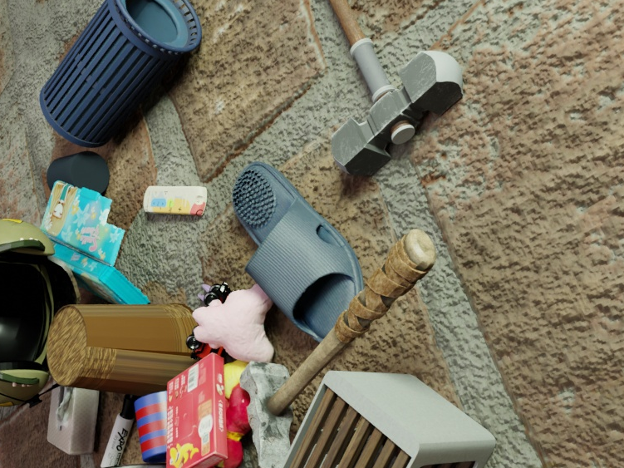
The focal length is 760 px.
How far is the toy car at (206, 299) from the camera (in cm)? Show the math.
Opposite edges: (204, 284), (201, 358)
Physical size ≈ 9.1 cm
Apparent size = √((204 - 201)² + (358 - 284)²) = 74 px
Distance from the camera = focal length · physical size / apparent size = 760 · 9.1 / 74 = 93.5 cm
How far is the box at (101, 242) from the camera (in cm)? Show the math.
Opposite edges: (61, 181), (116, 304)
Physical size ≈ 19.9 cm
Apparent size = √((116 - 61)² + (304 - 181)²) = 135 px
Distance from the camera = focal length · physical size / apparent size = 760 · 19.9 / 135 = 112.0 cm
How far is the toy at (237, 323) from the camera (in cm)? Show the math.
Opposite edges: (191, 313), (266, 313)
Physical size ≈ 8.7 cm
Apparent size = 266 - 191 = 75 px
Distance from the camera = focal length · physical size / apparent size = 760 · 8.7 / 75 = 88.2 cm
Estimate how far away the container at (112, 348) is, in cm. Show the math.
Opposite edges: (46, 352), (190, 350)
Physical size ≈ 18.6 cm
Apparent size = √((190 - 46)² + (352 - 350)²) = 144 px
Distance from the camera = focal length · physical size / apparent size = 760 · 18.6 / 144 = 98.2 cm
